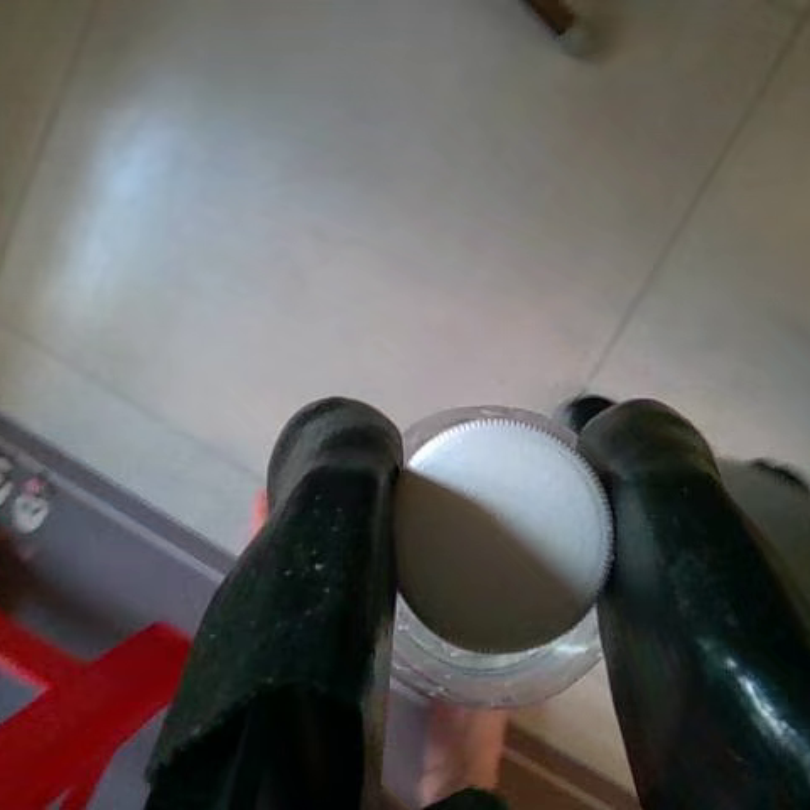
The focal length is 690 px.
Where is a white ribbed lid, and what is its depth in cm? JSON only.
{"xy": [502, 510], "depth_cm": 8.1}
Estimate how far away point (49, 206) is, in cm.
69.2
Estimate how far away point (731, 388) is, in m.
0.59
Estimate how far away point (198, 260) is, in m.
0.67
